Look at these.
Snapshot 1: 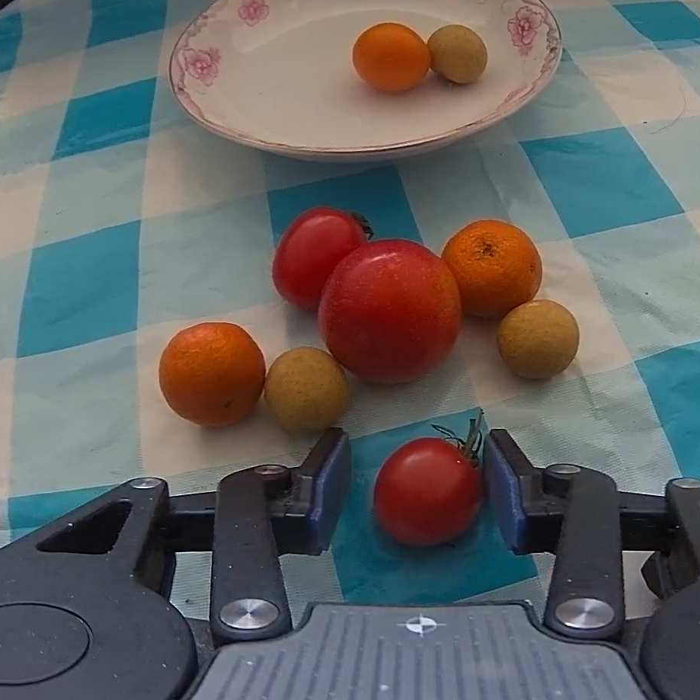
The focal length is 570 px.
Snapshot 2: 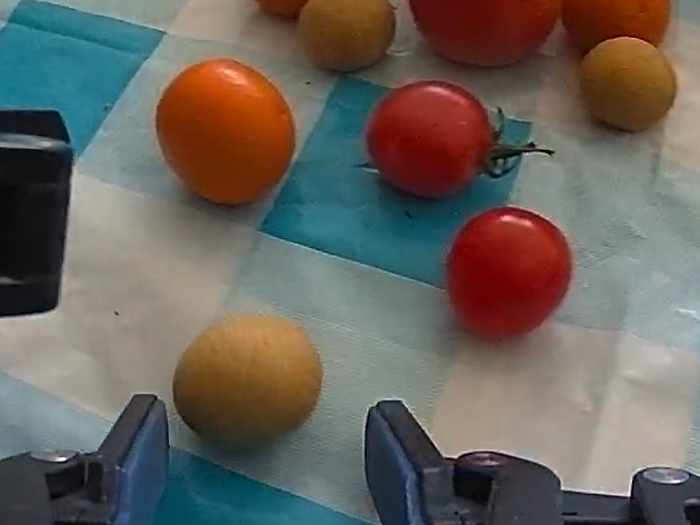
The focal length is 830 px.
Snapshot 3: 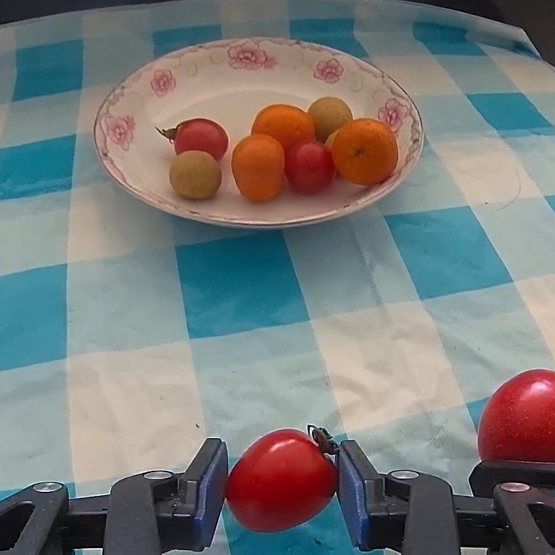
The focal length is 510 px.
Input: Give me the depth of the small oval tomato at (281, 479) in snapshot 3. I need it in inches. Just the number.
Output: 5.4
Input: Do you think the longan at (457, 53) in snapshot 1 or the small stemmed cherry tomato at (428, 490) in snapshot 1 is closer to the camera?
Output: small stemmed cherry tomato
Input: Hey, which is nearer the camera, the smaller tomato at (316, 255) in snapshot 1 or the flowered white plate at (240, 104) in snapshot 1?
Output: smaller tomato
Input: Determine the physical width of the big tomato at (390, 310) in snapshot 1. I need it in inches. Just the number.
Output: 1.7
